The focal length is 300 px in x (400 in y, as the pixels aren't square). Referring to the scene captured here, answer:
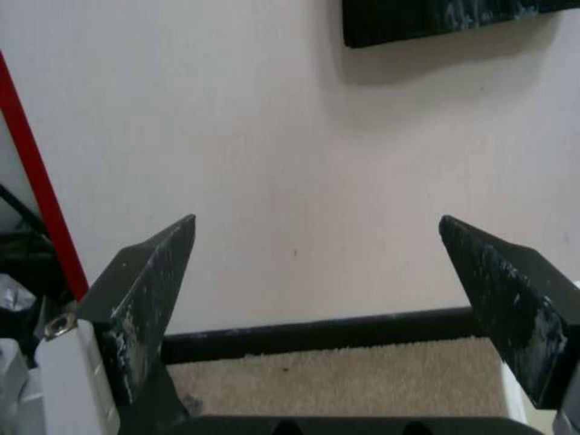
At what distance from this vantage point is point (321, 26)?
14.83 inches

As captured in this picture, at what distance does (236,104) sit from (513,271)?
380 millimetres

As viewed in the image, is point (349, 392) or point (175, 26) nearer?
point (175, 26)

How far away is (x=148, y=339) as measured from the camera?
0.09 meters

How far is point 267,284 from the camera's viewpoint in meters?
0.53

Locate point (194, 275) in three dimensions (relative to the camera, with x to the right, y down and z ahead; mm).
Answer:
(-171, 74, 519)

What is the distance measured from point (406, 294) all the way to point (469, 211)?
0.487 ft

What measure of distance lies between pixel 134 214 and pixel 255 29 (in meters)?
0.29

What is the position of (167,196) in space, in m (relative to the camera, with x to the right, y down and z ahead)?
(-0.197, -0.028, 0.465)

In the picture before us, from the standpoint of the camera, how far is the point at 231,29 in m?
0.38

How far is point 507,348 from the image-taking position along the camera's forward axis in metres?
0.09

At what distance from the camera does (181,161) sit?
44.4cm

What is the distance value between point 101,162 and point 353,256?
416 millimetres

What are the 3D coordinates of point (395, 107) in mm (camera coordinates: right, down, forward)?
(147, -119, 415)

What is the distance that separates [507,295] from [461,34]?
0.39m

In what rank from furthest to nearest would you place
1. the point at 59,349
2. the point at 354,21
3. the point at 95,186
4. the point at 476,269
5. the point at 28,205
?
the point at 28,205, the point at 95,186, the point at 354,21, the point at 476,269, the point at 59,349

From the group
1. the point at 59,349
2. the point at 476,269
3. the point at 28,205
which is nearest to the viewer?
the point at 59,349

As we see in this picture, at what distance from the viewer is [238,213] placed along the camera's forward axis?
47.4 cm

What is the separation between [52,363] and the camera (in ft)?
0.21

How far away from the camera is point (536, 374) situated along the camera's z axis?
7.8 cm

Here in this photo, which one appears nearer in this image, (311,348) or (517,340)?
(517,340)

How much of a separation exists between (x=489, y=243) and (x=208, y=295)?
49.7 cm

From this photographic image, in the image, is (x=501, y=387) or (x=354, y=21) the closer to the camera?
(x=354, y=21)
